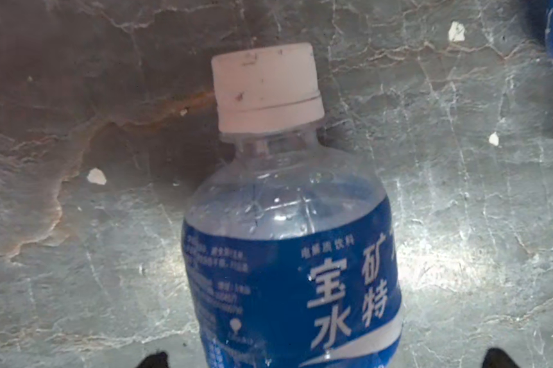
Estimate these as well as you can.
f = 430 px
- For reaching the white cap at <267, 90>, does the blue-labelled bottle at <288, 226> go up or down in the picture?
- up
- Assess: is the white cap at <267, 90> narrow enough for a finger spread of 1 cm? True or false?
- false
